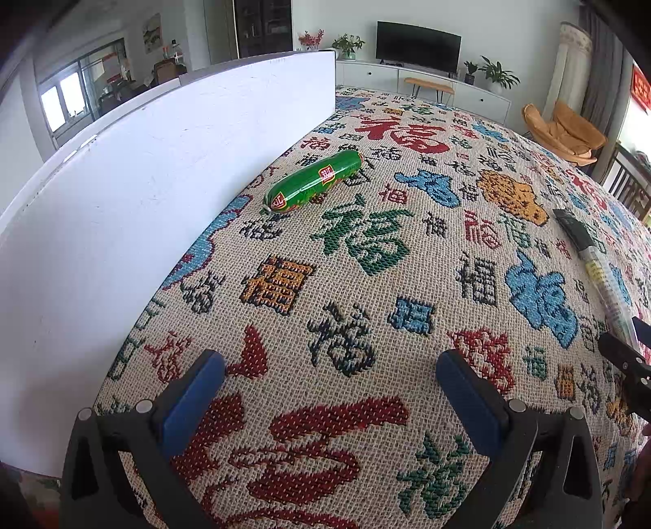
A string stretched from the white board at 143,195 to the green sausage snack at 313,182 would measure twelve centimetres.
Going straight from the patterned cloth at 366,252 to the spot at 437,291 covers five centimetres.
From the lens, the patterned cloth at 366,252 is about sixteen centimetres away.
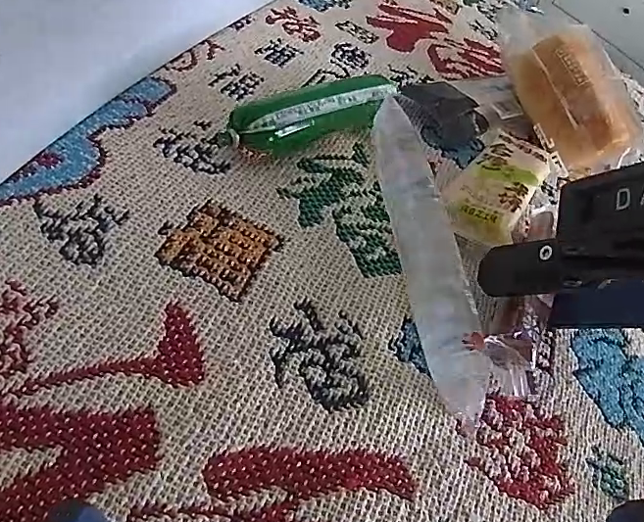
A string stretched from the snacks at 492,189 to the spot at 160,79 would measure fifteen centimetres.
Going straight from the spot at 432,405 to the spot at 22,320 covers thirteen centimetres.
From the lens, the spot at 252,341 is about eighteen centimetres away.
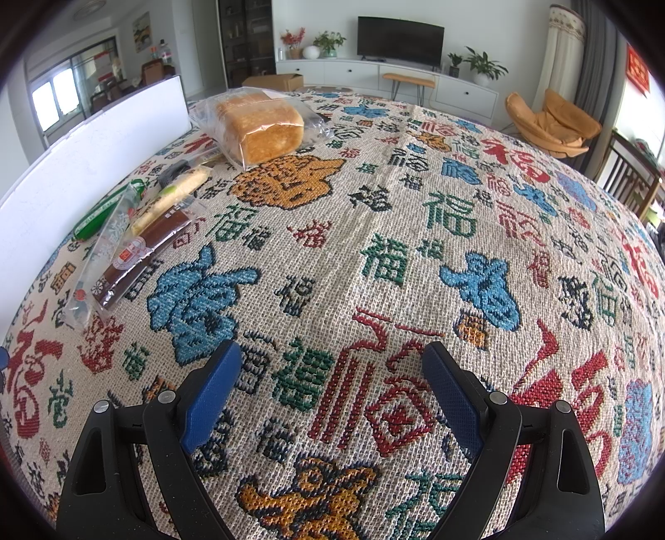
A string stretched from the woven tablecloth at 374,249 to the spot at 467,151 would measure twenty-three centimetres.
Going straight from the spot at 135,373 to the red round label at 127,254 covers eight centimetres.
From the lens, the red round label at 127,254 is about fourteen centimetres away.
